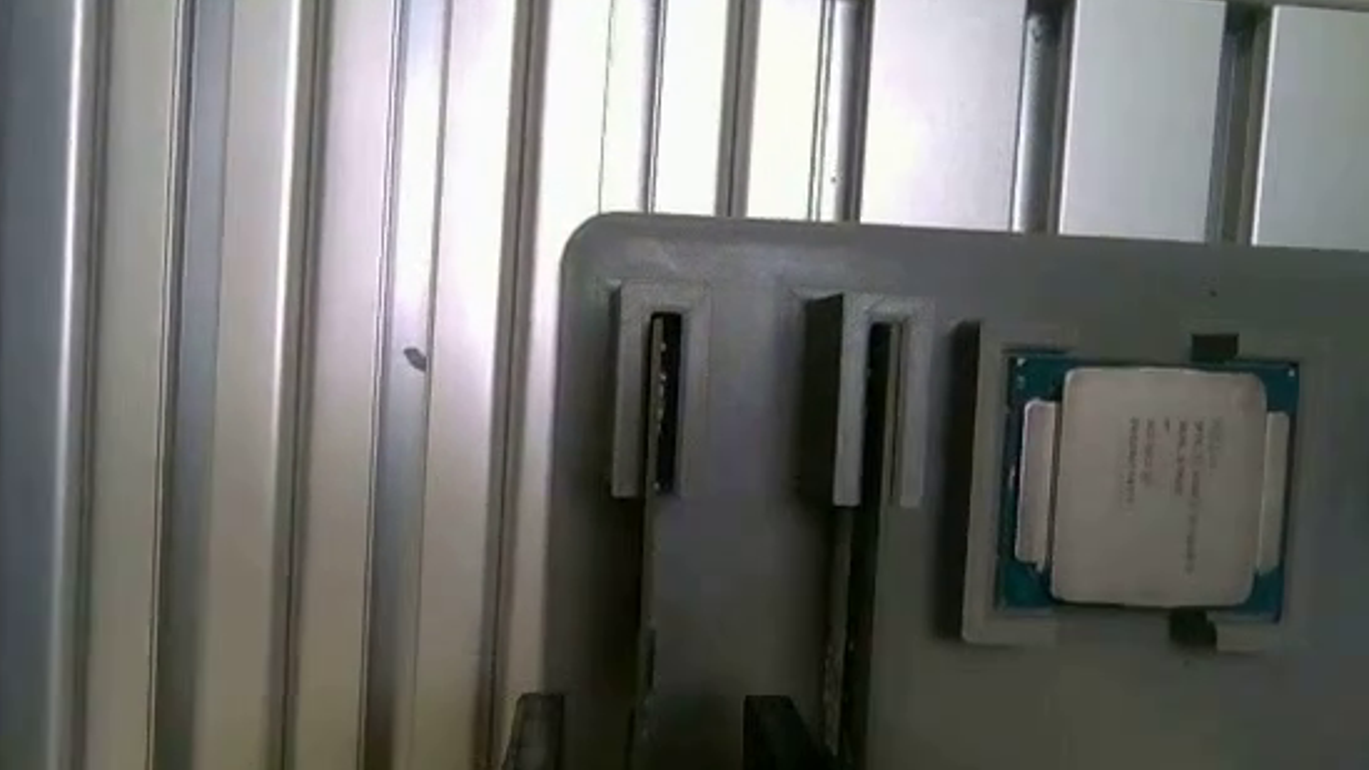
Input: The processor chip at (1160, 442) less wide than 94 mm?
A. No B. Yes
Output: B. Yes
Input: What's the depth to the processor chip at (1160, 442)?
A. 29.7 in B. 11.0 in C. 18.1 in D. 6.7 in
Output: D. 6.7 in
